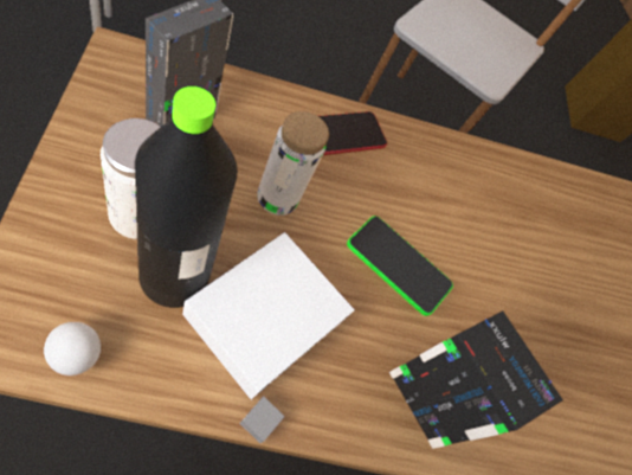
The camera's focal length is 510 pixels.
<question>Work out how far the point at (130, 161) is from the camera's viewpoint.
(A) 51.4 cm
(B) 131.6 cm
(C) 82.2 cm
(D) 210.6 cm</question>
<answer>A</answer>
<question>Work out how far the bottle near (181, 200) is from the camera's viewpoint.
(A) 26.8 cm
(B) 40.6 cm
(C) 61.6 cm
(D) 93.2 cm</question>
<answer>B</answer>
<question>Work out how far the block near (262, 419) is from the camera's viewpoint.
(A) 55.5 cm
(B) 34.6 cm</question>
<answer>A</answer>
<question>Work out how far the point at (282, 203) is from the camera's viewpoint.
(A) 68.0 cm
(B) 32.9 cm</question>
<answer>A</answer>
